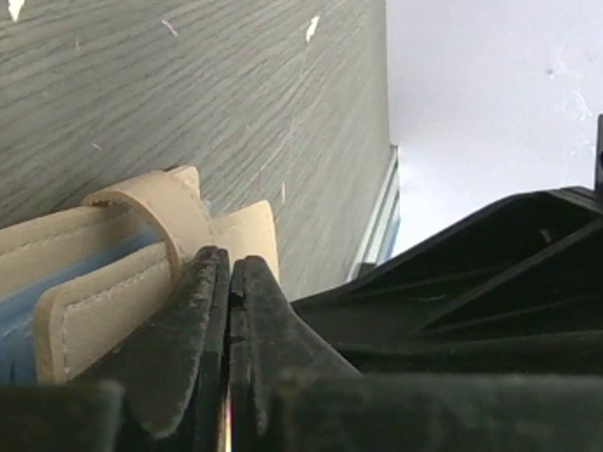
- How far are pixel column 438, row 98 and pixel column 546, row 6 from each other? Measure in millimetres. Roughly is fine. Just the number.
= 113
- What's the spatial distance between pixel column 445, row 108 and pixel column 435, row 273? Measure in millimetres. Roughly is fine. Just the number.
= 514
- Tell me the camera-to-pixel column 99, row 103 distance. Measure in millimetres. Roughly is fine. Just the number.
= 152
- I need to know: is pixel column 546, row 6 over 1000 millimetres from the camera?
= No.
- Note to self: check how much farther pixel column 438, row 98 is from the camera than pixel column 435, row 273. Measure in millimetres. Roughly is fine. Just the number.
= 489
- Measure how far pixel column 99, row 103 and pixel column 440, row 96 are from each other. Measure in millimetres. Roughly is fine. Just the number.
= 537
